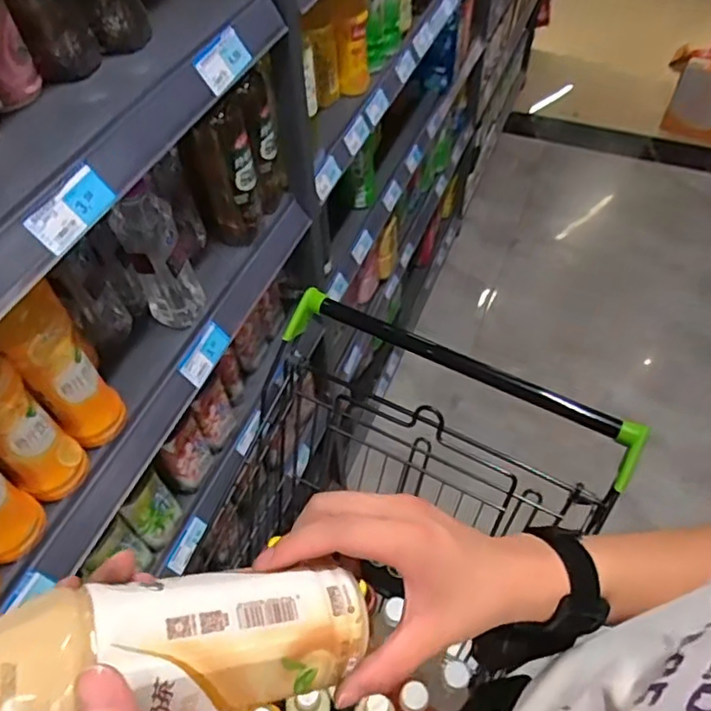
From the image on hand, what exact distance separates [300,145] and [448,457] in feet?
1.62

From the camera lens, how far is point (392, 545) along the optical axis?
0.31 metres

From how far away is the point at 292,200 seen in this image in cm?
90.1

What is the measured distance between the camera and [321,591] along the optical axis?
29.8 centimetres

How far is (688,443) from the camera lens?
75.94 inches

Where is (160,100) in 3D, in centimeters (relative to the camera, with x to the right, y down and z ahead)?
(-18.5, -24.1, 59.2)

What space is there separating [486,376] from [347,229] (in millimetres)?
559

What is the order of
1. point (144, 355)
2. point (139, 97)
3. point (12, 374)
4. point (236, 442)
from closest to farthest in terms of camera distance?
point (12, 374)
point (139, 97)
point (144, 355)
point (236, 442)

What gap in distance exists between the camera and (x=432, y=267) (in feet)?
7.75

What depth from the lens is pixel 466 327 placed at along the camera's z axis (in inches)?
82.67

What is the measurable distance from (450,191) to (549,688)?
7.063 ft

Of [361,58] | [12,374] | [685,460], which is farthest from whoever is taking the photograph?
[685,460]

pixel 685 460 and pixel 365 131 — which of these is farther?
pixel 685 460

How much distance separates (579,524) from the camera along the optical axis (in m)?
0.79

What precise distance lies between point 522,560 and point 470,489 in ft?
1.64

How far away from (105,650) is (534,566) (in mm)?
232

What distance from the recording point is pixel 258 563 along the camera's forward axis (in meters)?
0.31

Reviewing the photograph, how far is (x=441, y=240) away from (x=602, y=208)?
723 mm

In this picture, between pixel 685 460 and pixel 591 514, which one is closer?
pixel 591 514

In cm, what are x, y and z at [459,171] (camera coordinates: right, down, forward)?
(40.5, -69.0, 232.2)

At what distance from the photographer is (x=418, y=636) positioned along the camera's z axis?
308mm

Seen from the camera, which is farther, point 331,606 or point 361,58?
point 361,58

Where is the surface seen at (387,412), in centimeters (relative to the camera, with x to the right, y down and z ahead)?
(4.8, 8.6, 86.1)
